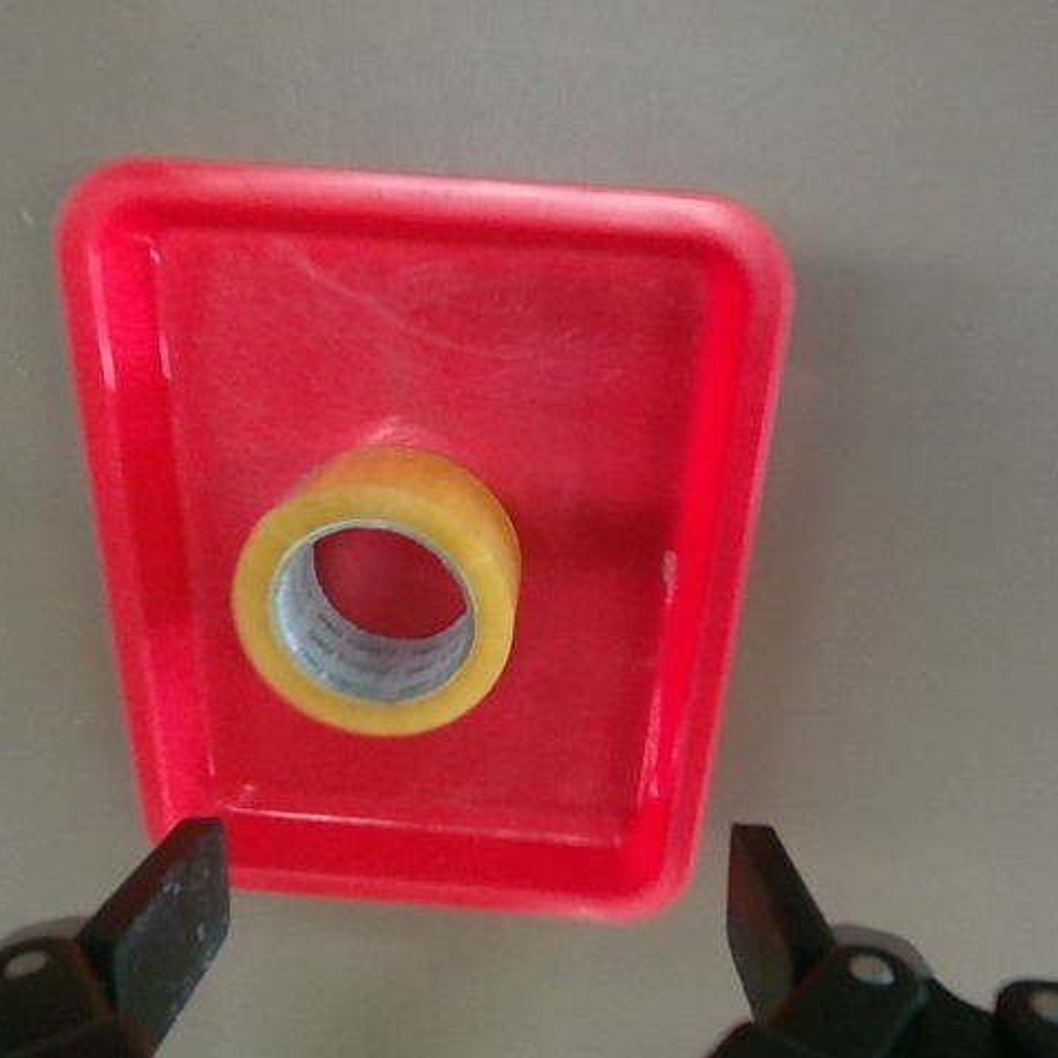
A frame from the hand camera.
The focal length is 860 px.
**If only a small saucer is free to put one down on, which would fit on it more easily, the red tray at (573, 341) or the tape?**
the tape

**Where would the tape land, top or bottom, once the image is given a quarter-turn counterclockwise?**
bottom

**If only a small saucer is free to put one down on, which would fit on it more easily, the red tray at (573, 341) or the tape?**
the tape

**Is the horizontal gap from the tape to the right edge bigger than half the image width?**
yes

